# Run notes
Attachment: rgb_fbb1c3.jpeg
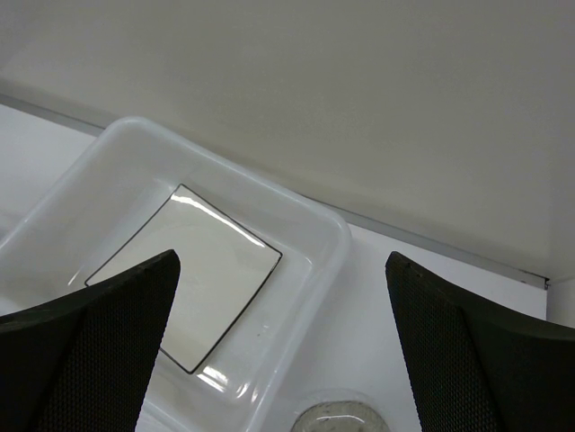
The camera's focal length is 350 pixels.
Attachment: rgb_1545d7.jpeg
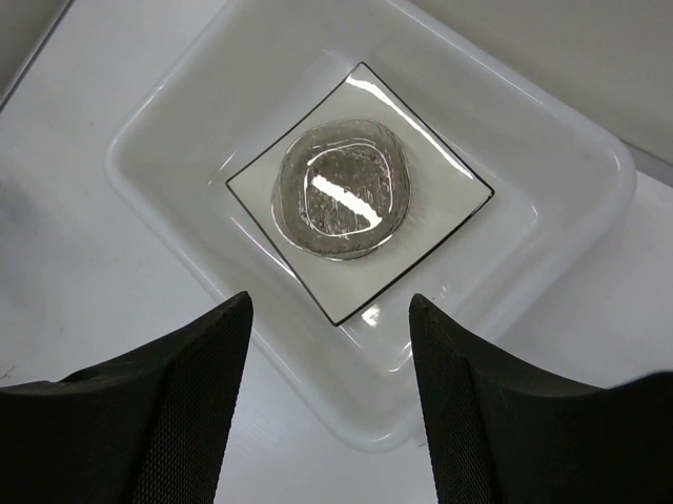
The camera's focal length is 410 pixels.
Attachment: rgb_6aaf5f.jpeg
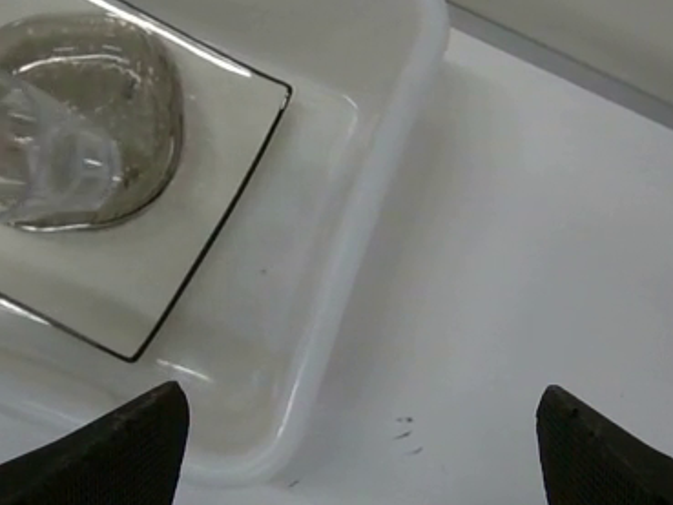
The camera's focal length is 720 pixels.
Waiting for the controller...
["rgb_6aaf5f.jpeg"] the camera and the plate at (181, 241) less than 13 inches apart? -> no
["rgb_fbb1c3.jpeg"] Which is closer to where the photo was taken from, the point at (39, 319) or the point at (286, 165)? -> the point at (39, 319)
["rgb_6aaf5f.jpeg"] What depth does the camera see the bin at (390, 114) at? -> approx. 15.8 inches
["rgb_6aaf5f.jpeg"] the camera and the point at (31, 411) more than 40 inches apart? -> no
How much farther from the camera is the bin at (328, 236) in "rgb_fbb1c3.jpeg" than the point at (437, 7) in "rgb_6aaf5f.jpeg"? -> 2.9 inches
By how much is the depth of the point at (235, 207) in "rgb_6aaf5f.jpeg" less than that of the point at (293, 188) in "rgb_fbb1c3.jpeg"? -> 5.0 inches
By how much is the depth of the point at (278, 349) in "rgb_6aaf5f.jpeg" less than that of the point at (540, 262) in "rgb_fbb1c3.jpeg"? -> 3.0 inches
